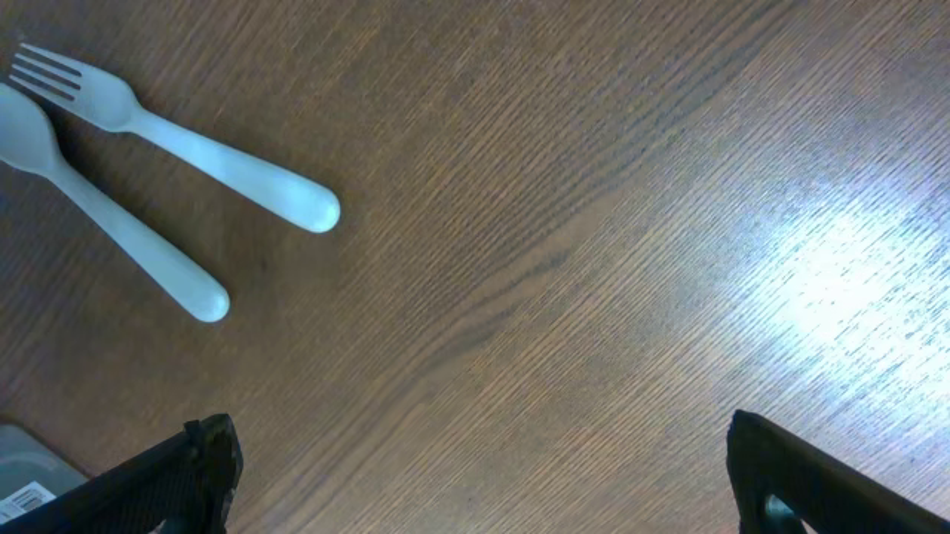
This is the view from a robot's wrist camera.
The left/right gap between the gripper fingers and the pale plastic spoon located at (31, 155) measures 0.212 m left.
In the tool frame, the up-or-down offset from the tool line to the pale plastic spoon located at (31, 155) is 0.024 m up.
The sideways correction needed to align the end effector with the fork located at (100, 101) is 0.175 m left.
In my own camera frame, to point at the fork located at (100, 101) I have to go up.
The pale plastic spoon located at (31, 155) lies at roughly 0.229 m from the camera.
